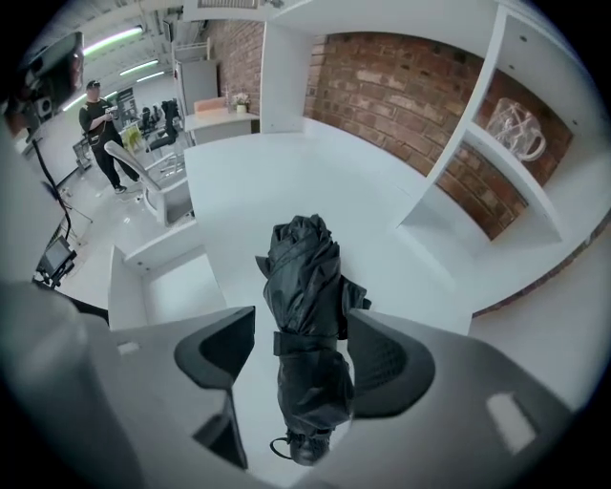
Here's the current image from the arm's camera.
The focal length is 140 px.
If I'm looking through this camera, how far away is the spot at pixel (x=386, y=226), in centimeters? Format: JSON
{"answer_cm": 31.1}
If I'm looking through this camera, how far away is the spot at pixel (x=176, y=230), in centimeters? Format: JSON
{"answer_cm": 27.0}
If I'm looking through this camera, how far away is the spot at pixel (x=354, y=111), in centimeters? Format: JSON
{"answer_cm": 48.7}
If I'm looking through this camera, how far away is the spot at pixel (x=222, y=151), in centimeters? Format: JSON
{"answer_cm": 43.3}
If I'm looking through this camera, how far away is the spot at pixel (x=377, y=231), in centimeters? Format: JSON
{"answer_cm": 29.6}
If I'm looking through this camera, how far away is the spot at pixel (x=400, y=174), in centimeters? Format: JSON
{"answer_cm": 42.5}
